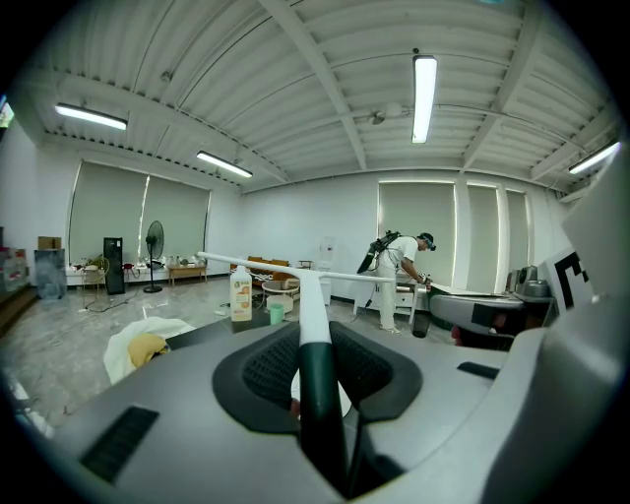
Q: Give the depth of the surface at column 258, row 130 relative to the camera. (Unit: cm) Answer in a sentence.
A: Measured from the camera, the surface at column 258, row 130 is 204.1 centimetres away.
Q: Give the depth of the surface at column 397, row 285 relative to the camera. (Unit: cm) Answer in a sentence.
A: Measured from the camera, the surface at column 397, row 285 is 231.0 centimetres away.
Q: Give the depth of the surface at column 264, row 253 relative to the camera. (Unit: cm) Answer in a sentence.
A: Measured from the camera, the surface at column 264, row 253 is 419.9 centimetres away.
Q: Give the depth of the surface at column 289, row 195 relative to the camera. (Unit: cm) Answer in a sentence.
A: Measured from the camera, the surface at column 289, row 195 is 388.7 centimetres away.
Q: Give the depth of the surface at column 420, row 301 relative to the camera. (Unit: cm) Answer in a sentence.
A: Measured from the camera, the surface at column 420, row 301 is 240.4 centimetres away.
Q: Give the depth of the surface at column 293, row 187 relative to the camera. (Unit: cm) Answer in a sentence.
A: Measured from the camera, the surface at column 293, row 187 is 384.5 centimetres away.
